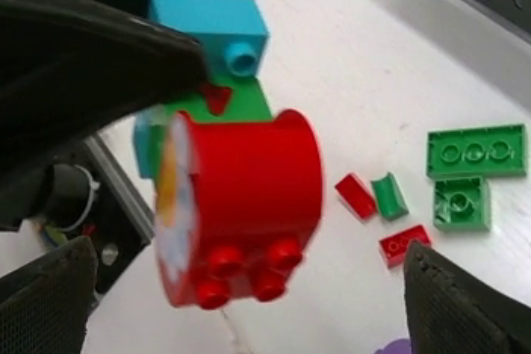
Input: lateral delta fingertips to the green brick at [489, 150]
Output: right by 5.9 in
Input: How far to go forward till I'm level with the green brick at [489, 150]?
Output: 7.3 in
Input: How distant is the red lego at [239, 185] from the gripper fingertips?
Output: 0.8 in
